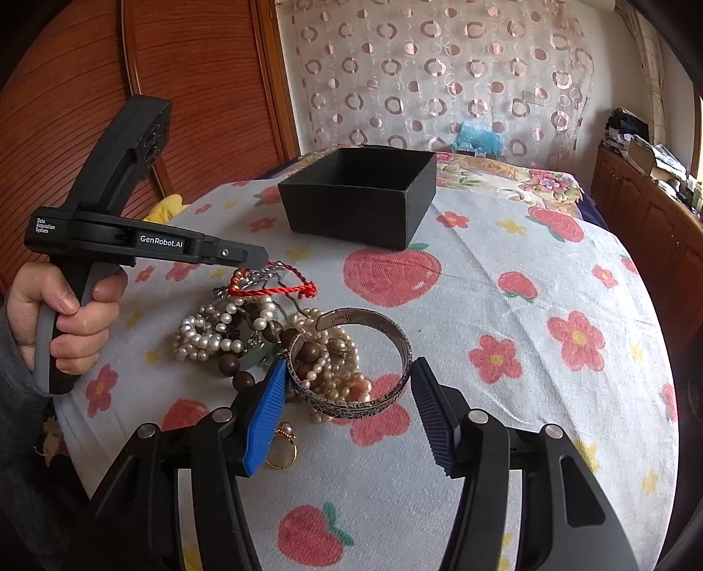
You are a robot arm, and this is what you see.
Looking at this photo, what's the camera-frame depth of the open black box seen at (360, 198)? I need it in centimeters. Somewhere near 21.1 cm.
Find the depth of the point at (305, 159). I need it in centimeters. Depth: 123.6 cm.
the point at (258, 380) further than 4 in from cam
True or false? true
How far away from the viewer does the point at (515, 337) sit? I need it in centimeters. Approximately 15.3 cm.
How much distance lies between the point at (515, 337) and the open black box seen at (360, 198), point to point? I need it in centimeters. I get 15.7 cm.
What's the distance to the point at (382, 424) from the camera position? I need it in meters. Its depth is about 0.129 m.
